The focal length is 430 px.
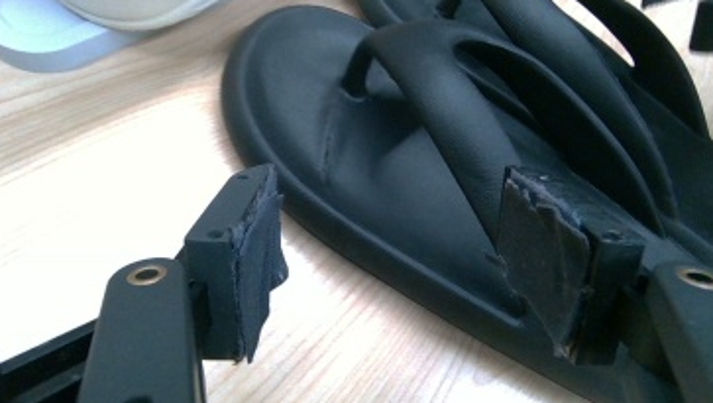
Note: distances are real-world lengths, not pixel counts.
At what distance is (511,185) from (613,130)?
0.445 feet

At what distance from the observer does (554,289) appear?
0.281 ft

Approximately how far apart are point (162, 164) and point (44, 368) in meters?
0.126

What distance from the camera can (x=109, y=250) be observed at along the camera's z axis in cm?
15.5

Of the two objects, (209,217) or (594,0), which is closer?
(209,217)

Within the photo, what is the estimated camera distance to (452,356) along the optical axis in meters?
0.179

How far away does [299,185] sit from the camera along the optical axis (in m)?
0.171

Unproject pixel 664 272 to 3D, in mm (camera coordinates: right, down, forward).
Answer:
(50, 11, 69)

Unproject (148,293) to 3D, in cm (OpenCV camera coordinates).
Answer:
(-3.2, 1.4, 6.5)

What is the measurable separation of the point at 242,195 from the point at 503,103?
0.556 feet

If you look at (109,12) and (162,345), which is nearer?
(162,345)

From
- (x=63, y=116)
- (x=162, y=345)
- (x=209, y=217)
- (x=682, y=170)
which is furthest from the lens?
(x=682, y=170)

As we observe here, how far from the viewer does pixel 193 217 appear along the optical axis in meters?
0.170

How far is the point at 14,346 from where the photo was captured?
135 millimetres

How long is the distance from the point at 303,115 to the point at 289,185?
36 millimetres

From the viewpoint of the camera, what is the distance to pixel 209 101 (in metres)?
0.195

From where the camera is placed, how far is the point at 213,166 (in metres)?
0.182

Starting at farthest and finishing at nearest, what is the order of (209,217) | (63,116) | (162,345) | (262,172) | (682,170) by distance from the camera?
(682,170) → (63,116) → (262,172) → (209,217) → (162,345)

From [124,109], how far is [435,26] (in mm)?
137

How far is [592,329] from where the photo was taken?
0.079 meters

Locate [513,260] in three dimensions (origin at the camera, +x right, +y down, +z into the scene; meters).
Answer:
(0.038, 0.014, 0.103)

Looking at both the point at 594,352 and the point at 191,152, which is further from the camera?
the point at 191,152

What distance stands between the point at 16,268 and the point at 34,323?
2.1 cm
